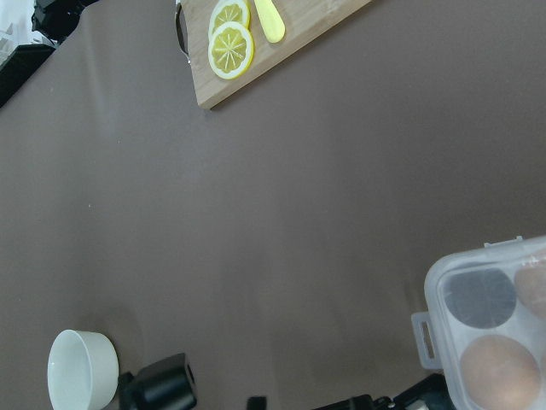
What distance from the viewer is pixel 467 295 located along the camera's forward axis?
258 millimetres

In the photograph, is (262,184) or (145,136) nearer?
(262,184)

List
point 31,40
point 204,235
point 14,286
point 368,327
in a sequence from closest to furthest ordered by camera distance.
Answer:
point 368,327
point 204,235
point 14,286
point 31,40

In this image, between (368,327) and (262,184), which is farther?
(262,184)

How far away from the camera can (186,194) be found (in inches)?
19.11

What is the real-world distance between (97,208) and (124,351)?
8.57 inches

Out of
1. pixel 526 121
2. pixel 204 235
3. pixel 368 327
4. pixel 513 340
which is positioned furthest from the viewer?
pixel 204 235

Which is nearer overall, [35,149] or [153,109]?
[153,109]

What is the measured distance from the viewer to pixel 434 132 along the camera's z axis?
312mm

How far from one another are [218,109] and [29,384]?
1.985 ft

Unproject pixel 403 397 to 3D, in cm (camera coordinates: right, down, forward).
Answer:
(8.9, 13.3, 26.9)

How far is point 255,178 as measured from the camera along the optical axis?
0.420m

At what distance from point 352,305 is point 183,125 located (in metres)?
0.308

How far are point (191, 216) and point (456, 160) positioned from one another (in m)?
0.301

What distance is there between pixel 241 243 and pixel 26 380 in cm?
55.9

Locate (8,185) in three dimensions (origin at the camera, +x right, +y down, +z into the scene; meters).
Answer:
(-0.569, -0.038, 0.842)

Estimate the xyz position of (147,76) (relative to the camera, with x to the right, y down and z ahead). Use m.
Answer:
(-0.180, -0.181, 0.561)

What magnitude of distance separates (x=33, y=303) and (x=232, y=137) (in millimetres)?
533

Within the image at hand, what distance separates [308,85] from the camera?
1.280 ft

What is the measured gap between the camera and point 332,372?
1.130ft

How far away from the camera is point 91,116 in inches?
25.51

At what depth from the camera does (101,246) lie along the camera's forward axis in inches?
23.25

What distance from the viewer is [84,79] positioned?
2.222 feet
